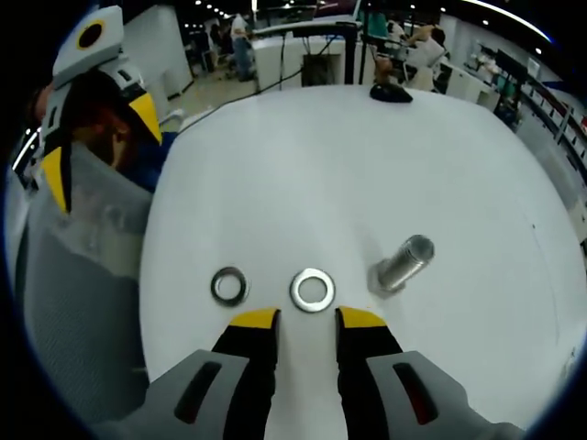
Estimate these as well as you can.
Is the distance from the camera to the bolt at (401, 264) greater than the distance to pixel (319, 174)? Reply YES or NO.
NO
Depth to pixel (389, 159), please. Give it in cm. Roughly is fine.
About 22 centimeters
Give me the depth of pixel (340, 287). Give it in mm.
About 147 millimeters
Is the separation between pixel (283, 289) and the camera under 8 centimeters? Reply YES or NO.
NO
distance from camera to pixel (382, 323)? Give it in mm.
About 81 millimeters
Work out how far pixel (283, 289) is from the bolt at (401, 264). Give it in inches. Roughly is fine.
About 4 inches
